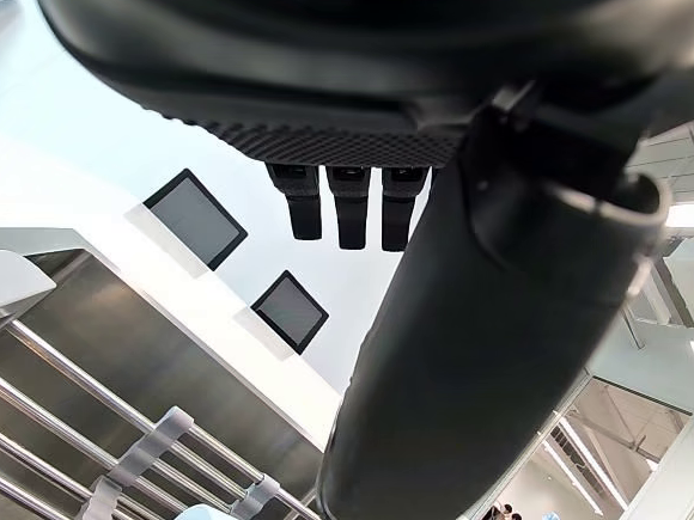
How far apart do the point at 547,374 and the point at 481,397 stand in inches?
0.42

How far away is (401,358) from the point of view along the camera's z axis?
0.057m

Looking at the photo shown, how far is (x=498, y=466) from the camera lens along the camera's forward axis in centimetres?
6.3

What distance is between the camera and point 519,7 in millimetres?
36

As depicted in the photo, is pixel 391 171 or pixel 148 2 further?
pixel 391 171

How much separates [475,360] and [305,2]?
0.165 feet

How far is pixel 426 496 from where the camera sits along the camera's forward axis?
6.8 cm

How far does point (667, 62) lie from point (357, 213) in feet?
0.374

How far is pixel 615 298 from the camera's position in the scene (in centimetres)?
4.6

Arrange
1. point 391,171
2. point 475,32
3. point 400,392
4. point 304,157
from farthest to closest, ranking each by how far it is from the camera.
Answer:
point 391,171 > point 304,157 > point 400,392 > point 475,32

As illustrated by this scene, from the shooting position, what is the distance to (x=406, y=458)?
6.4 cm

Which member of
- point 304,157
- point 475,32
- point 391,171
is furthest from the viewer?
point 391,171

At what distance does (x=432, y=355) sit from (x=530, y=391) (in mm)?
17

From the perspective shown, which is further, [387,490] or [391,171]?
[391,171]

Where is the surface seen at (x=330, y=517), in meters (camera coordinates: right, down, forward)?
(-0.004, 0.060, 0.082)

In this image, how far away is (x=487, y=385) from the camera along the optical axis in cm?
5.4

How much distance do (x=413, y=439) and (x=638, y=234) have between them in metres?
0.047

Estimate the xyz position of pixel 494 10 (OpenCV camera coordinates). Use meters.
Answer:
(0.015, -0.026, 0.036)

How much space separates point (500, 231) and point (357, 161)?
0.049 meters

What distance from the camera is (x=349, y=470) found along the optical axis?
71 mm

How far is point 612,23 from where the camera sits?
3.5 cm

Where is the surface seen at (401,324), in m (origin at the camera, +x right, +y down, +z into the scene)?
(0.009, 0.010, 0.056)
